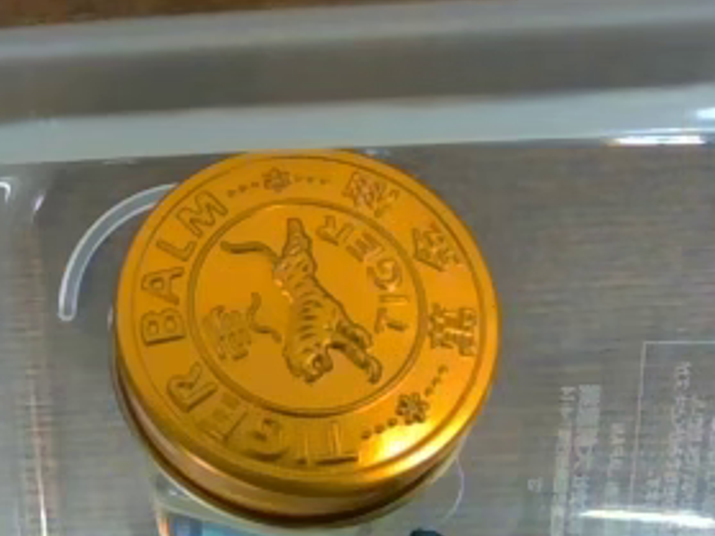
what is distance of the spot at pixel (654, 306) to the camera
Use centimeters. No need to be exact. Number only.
14
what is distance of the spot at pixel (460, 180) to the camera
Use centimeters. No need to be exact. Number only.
14
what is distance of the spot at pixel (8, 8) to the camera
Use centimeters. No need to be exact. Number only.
13
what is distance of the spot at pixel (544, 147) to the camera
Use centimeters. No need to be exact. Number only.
14
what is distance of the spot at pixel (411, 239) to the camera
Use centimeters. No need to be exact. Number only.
11
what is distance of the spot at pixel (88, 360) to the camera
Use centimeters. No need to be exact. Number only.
14
